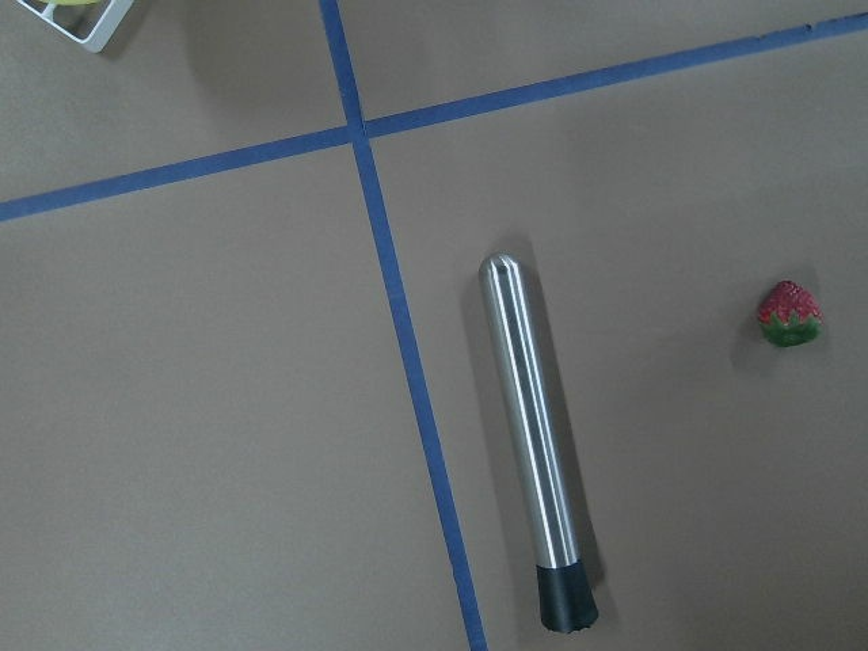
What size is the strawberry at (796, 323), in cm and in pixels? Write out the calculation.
Actual span: about 3.2 cm
Edge pixels: (769, 296), (812, 339)
Apparent span = sqrt((812 - 769)^2 + (339 - 296)^2) = 61 px
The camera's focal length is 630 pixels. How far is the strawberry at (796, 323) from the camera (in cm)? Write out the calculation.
Distance = focal length * actual span / apparent span = 630 * 3.2 / 61 = 33.0 cm
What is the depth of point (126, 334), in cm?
35.0
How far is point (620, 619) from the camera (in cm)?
37.0
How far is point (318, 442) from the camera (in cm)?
35.7
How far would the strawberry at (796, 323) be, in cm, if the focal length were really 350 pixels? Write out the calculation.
Distance = focal length * actual span / apparent span = 350 * 3.2 / 61 = 18.4 cm
